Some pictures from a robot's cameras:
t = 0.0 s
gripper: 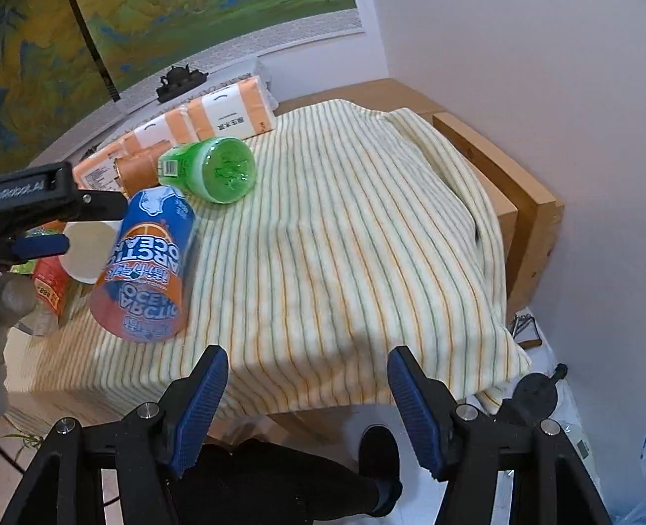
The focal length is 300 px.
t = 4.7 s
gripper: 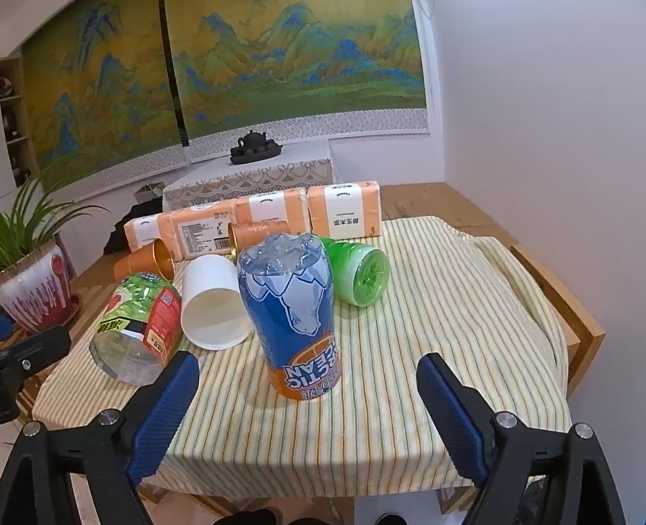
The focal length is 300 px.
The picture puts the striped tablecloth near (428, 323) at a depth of 11.5 in.
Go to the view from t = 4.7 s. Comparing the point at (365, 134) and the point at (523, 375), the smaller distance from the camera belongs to the point at (523, 375).
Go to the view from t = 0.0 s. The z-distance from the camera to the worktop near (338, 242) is 8.3 in.
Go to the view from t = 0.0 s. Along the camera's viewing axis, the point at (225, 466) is 13.1 in out.
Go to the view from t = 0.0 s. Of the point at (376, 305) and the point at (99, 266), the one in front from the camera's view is the point at (376, 305).
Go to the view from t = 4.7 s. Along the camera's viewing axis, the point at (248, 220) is 18.4 in out.
